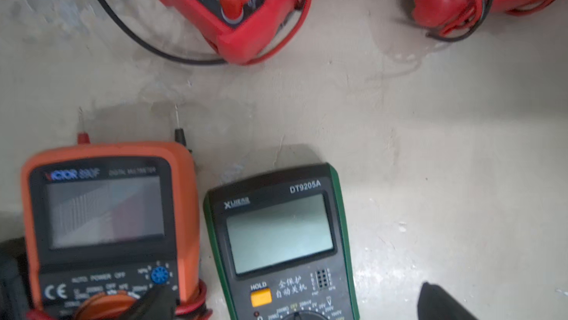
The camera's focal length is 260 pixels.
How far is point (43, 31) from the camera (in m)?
0.163
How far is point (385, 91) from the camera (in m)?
0.190
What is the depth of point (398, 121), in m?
0.191
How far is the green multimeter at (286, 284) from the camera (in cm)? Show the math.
Physical size ≈ 7.8 cm
Edges: (225, 295), (351, 274)
Size in pixels = √((351 − 225)² + (295 − 274)²) = 128 px
Depth = focal length × physical size / size in pixels = 260 × 7.8 / 128 = 15.8 cm
